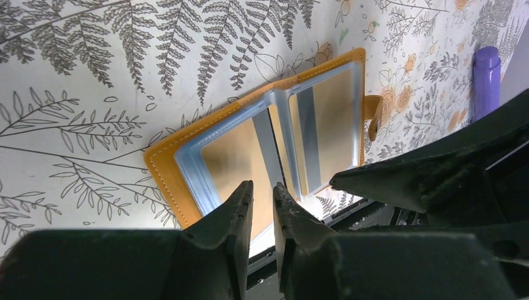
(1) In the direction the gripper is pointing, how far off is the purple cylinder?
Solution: Approximately 26.1 cm
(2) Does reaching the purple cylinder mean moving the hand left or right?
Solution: Right
